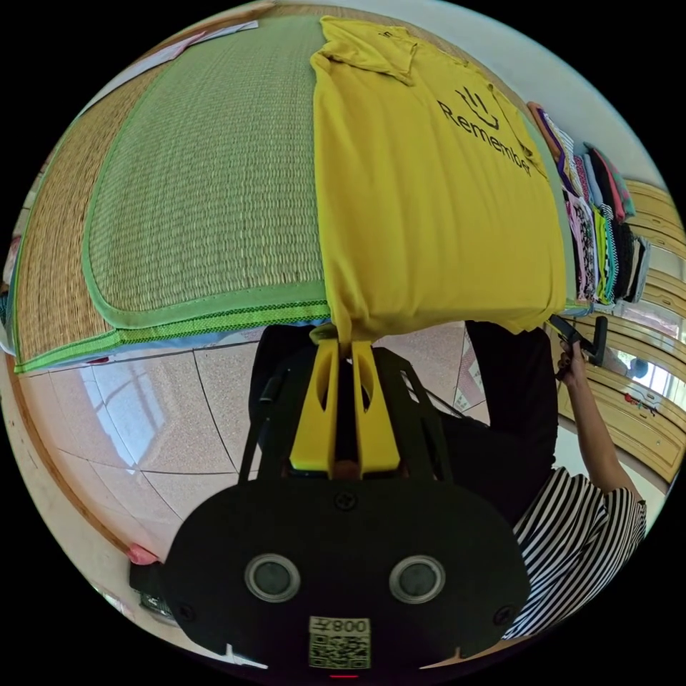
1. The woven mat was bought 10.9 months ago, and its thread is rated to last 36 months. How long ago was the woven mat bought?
The woven mat was bought 10.9 months ago.
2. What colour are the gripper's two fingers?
The gripper's fingers are yellow.
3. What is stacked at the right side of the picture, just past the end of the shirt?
Folded clothes
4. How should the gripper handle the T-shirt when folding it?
Grip it gently by the edge and move it slowly so the fabric doesn't stretch or bunch up.
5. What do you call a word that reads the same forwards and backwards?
A palindrome
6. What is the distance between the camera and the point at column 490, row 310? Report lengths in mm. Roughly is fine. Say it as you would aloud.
three hundred twenty-four millimetres
